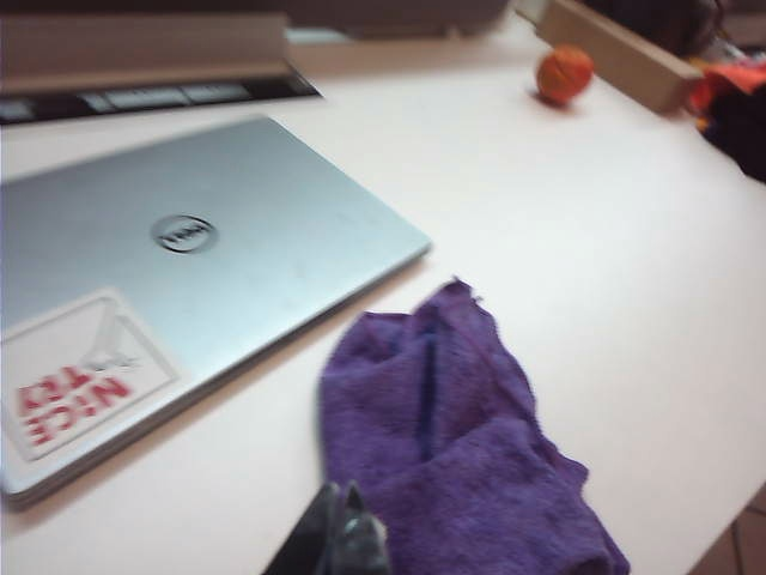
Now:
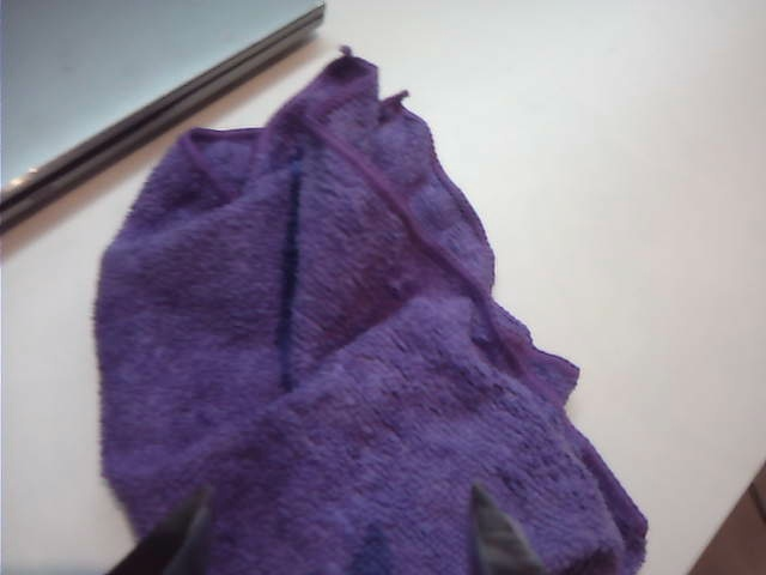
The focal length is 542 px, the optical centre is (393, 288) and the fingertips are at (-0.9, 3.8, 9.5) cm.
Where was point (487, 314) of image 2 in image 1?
[535, 430]
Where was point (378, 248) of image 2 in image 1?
[478, 386]
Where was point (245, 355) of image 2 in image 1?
[399, 441]
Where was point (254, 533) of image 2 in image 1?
[419, 529]
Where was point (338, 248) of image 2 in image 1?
[459, 383]
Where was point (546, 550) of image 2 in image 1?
[571, 553]
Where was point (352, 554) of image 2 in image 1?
[470, 544]
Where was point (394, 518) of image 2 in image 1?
[490, 530]
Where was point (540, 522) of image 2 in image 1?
[568, 540]
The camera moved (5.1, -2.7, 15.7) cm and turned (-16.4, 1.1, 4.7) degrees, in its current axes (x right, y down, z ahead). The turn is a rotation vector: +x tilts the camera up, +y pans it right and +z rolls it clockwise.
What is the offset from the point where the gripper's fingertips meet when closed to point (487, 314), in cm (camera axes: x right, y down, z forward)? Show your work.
Same point in image 1: (535, 430)
Lens distortion: small
With the camera's turn undone = (535, 430) rotated by (16.4, -1.1, -4.7) degrees = (524, 260)
Parallax in y = 260 − 314 = -54 px
Pixels from centre = 260 − 288 = -28 px
Depth = (focal length × move down − pixels from centre × move ahead) / parallax = (542 × (-2.7) − (-28) × 15.7) / (-54) = (-1463.4 − (-439.6)) / (-54) = -1023.8 / (-54) = 19.0 cm
Right of the camera = (x − centre x) × depth / focal length = (487 − 393) × 19.0 / 542 = 3.3 cm
Down from the camera = (y − centre y) × depth / focal length = (314 − 288) × 19.0 / 542 = 0.9 cm
Offset = (right, down, depth) − fingertips = (3.3, 0.9, 19.0) − (-0.9, 3.8, 9.5) = (4.2, -2.9, 9.5) cm
Between the fingers? no
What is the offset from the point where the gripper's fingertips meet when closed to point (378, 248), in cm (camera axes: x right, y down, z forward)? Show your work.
Same point in image 1: (478, 386)
Lens distortion: small
With the camera's turn undone = (478, 386) rotated by (16.4, -1.1, -4.7) degrees = (468, 223)
Parallax in x = 468 − 378 = 90 px
Pixels from centre = 468 − 393 = 75 px
Depth = (focal length × move right − pixels from centre × move ahead) / parallax = (542 × 5.1 − 75 × 15.7) / 90 = (2764.2 − 1177.5) / 90 = 1586.7 / 90 = 17.6 cm
Right of the camera = (x − centre x) × depth / focal length = (378 − 393) × 17.6 / 542 = -0.5 cm
Down from the camera = (y − centre y) × depth / focal length = (248 − 288) × 17.6 / 542 = -1.3 cm
Offset = (right, down, depth) − fingertips = (-0.5, -1.3, 17.6) − (-0.9, 3.8, 9.5) = (0.4, -5.1, 8.1) cm
Between the fingers? no
